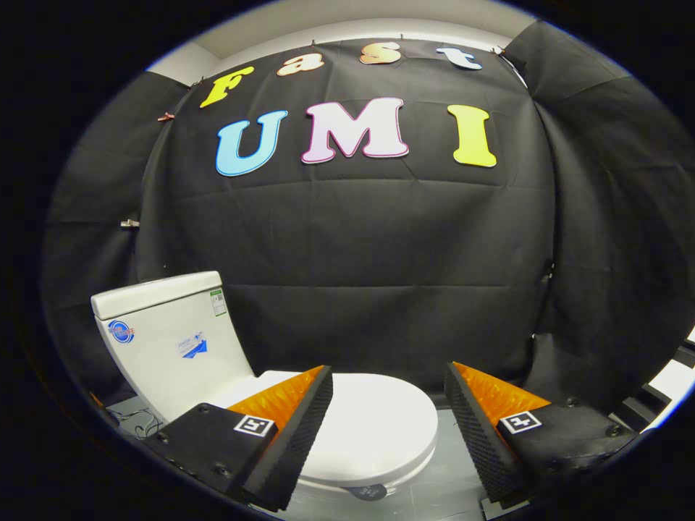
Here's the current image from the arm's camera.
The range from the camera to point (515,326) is 26.6 inches.
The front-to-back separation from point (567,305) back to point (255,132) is 8.8 inches.
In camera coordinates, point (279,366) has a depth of 33.1 inches.
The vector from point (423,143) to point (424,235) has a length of 14.2 inches.
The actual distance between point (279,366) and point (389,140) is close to 41.3 inches.
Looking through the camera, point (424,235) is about 27.4 inches away.
